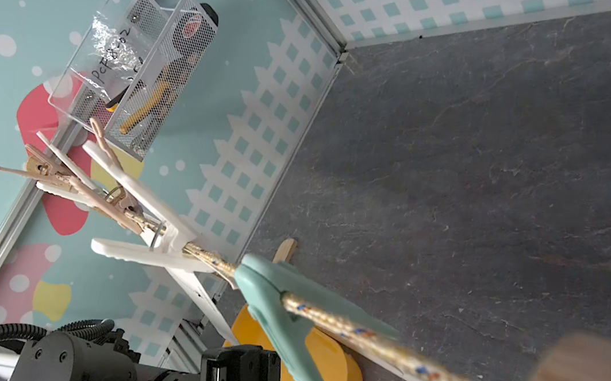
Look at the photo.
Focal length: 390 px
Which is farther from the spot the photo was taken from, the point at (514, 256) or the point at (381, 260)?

point at (381, 260)

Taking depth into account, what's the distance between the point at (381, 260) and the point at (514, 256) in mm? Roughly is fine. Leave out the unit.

174

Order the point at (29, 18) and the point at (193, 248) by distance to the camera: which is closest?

point at (193, 248)

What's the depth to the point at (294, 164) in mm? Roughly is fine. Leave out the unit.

879

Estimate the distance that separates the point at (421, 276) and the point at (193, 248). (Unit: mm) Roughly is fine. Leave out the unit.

465

